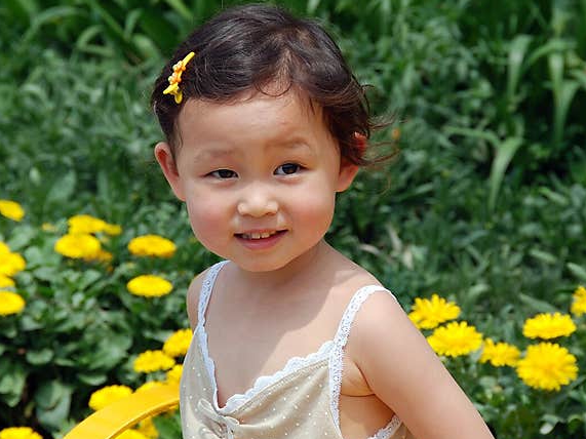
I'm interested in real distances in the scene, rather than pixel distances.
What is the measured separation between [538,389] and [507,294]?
585 millimetres

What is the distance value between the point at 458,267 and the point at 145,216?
795 mm

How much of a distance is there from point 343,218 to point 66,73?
1.12 meters

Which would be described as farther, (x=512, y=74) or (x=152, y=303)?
(x=512, y=74)

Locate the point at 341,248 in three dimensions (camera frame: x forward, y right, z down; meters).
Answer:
(3.18, 0.12, 0.07)

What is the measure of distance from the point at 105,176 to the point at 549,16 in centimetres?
144

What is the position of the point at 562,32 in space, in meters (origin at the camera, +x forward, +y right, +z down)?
(3.73, 0.79, -0.55)

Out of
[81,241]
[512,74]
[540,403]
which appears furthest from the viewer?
[512,74]

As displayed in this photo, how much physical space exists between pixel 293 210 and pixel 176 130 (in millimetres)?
212

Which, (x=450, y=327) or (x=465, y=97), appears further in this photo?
(x=465, y=97)

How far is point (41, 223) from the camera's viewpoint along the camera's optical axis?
3.21 m

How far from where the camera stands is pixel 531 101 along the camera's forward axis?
3684 mm

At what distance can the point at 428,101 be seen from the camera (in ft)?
11.7

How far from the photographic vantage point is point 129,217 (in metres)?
3.23

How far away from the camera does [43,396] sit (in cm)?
270

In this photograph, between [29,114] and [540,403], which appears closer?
[540,403]

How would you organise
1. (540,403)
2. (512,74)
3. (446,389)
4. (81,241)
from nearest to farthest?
1. (446,389)
2. (540,403)
3. (81,241)
4. (512,74)

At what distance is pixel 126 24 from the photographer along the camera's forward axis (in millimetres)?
4151

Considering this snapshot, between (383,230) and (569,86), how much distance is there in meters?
0.69

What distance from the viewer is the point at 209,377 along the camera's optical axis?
6.00 ft

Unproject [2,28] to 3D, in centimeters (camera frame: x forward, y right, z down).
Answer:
(437, -101, -67)

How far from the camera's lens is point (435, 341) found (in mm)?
2434

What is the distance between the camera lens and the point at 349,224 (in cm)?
331
